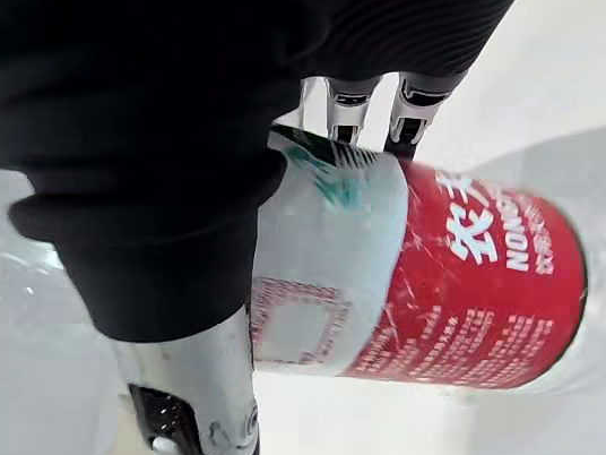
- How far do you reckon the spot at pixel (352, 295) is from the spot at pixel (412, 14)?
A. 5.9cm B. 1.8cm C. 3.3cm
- A
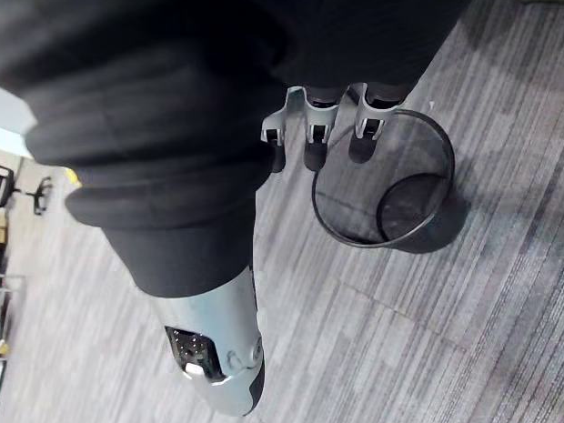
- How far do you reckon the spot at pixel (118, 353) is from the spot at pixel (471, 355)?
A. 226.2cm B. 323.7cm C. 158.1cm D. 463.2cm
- C
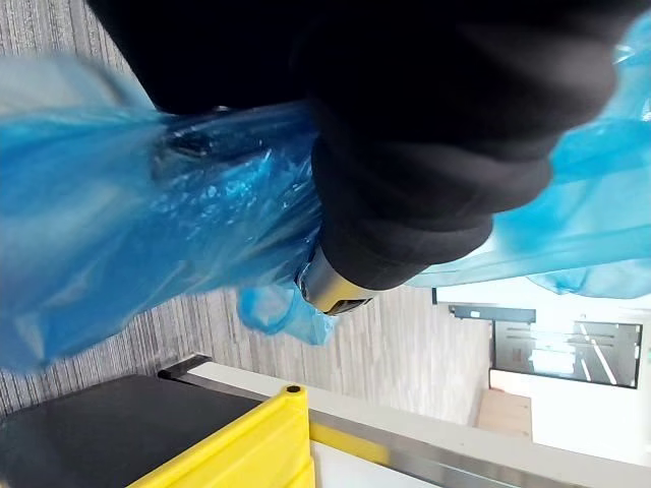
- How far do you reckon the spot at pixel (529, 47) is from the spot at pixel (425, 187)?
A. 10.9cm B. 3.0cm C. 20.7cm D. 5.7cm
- B
